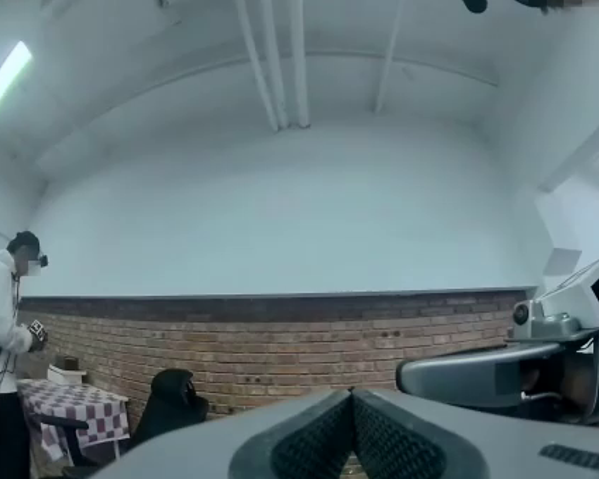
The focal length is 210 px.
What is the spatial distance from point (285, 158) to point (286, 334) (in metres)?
1.23

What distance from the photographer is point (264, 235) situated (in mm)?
1315

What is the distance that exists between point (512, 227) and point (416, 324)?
1085 mm

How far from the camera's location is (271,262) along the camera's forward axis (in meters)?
1.23

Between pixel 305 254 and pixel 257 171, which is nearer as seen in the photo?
pixel 305 254

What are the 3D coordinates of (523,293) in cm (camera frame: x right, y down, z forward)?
(161.6, 32.7, 98.9)

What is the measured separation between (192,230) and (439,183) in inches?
68.62

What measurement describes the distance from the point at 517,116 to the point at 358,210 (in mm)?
1644

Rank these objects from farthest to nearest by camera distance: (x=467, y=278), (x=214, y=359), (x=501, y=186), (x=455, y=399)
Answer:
(x=501, y=186) > (x=214, y=359) > (x=467, y=278) > (x=455, y=399)

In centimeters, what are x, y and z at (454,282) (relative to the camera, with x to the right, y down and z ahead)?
(89.3, 22.4, 100.9)

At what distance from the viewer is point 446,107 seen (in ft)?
5.32

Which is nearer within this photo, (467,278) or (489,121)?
(467,278)

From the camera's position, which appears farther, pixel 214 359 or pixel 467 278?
pixel 214 359

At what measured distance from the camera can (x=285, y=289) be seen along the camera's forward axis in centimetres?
113.9

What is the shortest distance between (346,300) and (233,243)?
0.77 metres

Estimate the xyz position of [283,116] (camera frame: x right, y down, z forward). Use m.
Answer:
(-0.150, -0.989, 1.673)

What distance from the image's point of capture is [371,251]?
3.853 ft

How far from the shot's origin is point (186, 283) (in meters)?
1.24

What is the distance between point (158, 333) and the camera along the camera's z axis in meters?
1.27

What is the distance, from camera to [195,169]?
5.575 feet

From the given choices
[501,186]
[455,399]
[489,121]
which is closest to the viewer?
[455,399]

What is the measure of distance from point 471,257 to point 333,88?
1774mm

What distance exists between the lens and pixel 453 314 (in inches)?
40.77
